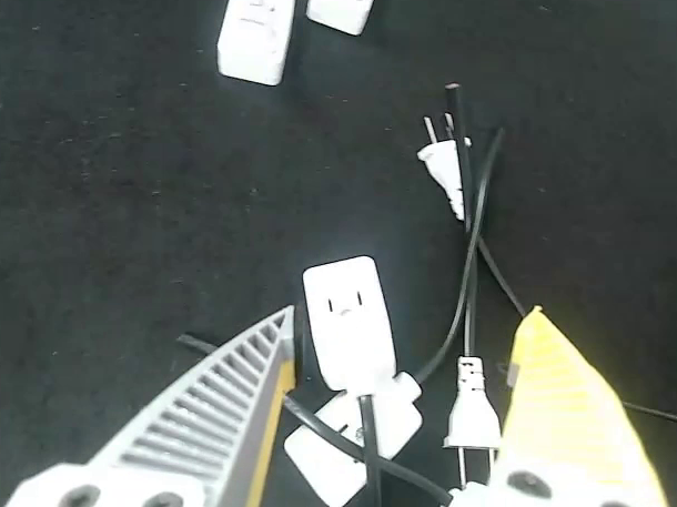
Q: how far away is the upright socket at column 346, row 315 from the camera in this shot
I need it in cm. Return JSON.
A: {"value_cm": 19.8}
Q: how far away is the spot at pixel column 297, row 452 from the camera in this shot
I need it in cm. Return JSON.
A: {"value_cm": 18.7}
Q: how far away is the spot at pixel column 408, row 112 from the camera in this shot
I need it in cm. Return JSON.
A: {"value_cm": 25.9}
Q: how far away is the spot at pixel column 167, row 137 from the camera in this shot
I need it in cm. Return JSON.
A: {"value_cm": 22.8}
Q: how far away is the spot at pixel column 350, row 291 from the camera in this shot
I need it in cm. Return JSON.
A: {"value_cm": 20.2}
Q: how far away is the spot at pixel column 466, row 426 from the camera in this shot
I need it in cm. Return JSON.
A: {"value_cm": 21.3}
